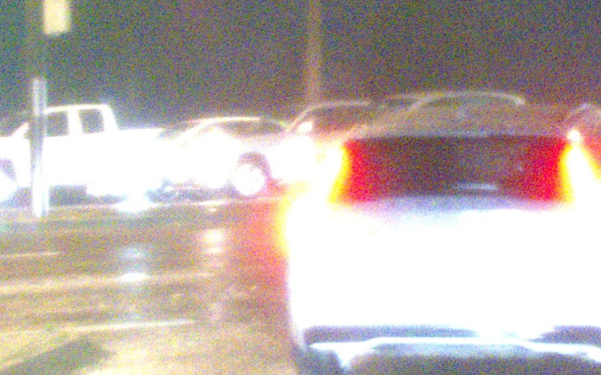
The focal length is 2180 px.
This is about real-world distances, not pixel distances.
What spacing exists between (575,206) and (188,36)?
50.4 m

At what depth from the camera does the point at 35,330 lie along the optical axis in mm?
14624

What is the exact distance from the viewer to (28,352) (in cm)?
1230

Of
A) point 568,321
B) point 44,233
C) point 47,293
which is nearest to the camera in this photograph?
point 568,321

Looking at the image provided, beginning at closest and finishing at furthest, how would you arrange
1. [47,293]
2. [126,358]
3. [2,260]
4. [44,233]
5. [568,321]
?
[568,321]
[126,358]
[47,293]
[2,260]
[44,233]

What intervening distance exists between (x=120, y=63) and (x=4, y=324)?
1635 inches

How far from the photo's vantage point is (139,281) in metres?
18.1

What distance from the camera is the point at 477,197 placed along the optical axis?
1006 cm

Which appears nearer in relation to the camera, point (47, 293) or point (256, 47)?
point (47, 293)

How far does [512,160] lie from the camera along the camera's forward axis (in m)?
10.1

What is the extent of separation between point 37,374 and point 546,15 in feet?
168

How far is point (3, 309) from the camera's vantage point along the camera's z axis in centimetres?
1586

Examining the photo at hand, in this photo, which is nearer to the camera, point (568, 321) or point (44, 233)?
point (568, 321)

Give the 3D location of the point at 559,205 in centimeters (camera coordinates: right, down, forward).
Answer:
(118, 8, 996)

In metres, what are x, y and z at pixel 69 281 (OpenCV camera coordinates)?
(-1.97, 0.80, 18.57)

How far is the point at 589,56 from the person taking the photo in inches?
2424

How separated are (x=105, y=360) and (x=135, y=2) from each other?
152 feet

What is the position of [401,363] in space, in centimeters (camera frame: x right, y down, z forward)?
(47, 81, 1011)

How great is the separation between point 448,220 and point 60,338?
4816 mm

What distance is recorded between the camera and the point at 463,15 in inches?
2434

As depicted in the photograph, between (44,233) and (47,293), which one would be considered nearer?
(47,293)

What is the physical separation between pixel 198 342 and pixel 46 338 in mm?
1142

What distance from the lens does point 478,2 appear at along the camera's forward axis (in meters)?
61.0
